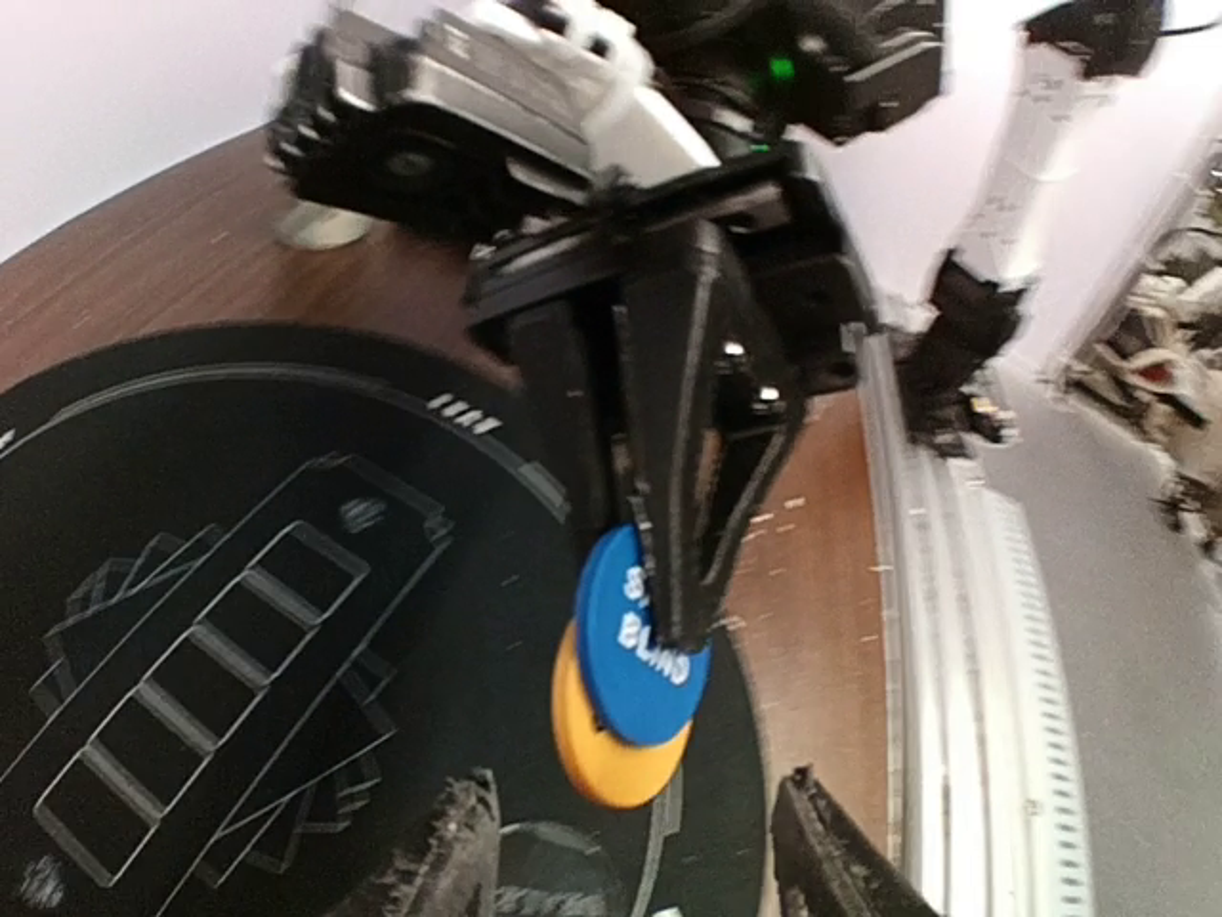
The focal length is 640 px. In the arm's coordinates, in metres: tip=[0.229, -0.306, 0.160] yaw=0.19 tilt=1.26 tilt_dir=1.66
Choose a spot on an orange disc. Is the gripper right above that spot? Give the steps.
Orange disc: at (617, 774)
Where the gripper would land: (523, 914)
Error right in the image: about 0.004 m
Error up in the image: about 0.016 m
Image right, in the arm's axes = (cos(yaw), sin(yaw)) = (cos(0.19), sin(0.19)) = (0.982, 0.189)
Image up, in the arm's axes = (-sin(yaw), cos(yaw)) = (-0.189, 0.982)
Move = error right * image right + error up * image up = 0.004 * (0.982, 0.189) + 0.016 * (-0.189, 0.982) = (0.001, 0.016) m
New position = tip + move = (0.229, -0.306) + (0.001, 0.016) = (0.230, -0.290) m
Distance to move = sqrt(0.001^2 + 0.016^2) = 0.016 m
Lined up (within 0.02 m)? 0.016 < 0.02, so yes
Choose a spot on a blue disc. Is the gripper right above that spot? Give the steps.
Blue disc: at (642, 686)
Where the gripper would land: (523, 914)
Error right in the image: about 0.006 m
Error up in the image: about 0.031 m
Image right, in the arm's axes = (cos(yaw), sin(yaw)) = (cos(0.19), sin(0.19)) = (0.982, 0.189)
Image up, in the arm's axes = (-sin(yaw), cos(yaw)) = (-0.189, 0.982)
Move = error right * image right + error up * image up = 0.006 * (0.982, 0.189) + 0.031 * (-0.189, 0.982) = (0.000, 0.032) m
New position = tip + move = (0.229, -0.306) + (0.000, 0.032) = (0.229, -0.274) m
Distance to move = sqrt(0.000^2 + 0.032^2) = 0.032 m
Lined up (within 0.02 m)? 0.032 >= 0.02, so no
